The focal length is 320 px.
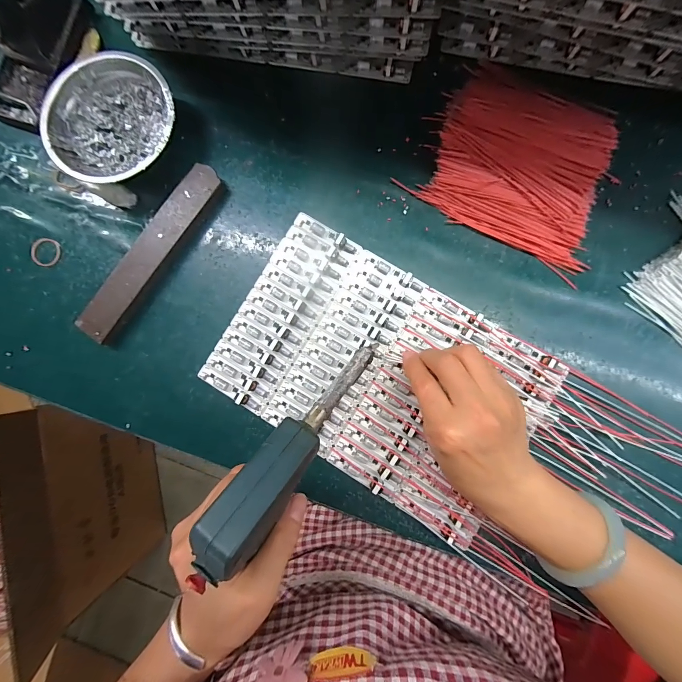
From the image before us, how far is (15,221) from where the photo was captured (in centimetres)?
33.7

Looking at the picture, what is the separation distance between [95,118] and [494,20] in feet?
1.307

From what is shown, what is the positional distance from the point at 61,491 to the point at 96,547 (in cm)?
19.8

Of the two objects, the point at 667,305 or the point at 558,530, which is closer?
the point at 558,530

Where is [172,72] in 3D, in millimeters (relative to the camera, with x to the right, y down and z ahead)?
(-181, -288, 338)

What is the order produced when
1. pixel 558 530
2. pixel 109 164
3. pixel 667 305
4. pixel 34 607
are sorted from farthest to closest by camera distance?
pixel 34 607 → pixel 109 164 → pixel 667 305 → pixel 558 530

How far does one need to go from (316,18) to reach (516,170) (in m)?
0.221

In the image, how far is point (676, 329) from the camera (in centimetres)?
28.9

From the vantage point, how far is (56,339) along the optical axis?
1.101ft

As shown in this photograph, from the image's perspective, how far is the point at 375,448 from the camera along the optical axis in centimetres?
29.8

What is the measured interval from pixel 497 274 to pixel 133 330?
14.48 inches

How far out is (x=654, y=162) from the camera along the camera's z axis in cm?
29.9

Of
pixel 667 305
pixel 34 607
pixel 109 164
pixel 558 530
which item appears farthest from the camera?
pixel 34 607

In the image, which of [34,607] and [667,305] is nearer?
[667,305]

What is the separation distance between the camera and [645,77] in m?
0.291

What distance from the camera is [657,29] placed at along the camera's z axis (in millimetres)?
242

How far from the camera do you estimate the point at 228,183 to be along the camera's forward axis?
1.068ft

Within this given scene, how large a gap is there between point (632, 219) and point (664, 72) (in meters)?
0.126

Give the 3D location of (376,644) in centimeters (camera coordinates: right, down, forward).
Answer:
(2.4, 20.3, 21.1)

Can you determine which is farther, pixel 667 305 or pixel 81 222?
pixel 81 222

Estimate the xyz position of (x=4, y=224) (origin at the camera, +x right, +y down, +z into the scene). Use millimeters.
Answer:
(-362, -125, 339)

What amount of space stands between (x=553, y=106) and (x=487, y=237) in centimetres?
13.7

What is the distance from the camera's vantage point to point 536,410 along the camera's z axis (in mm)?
282
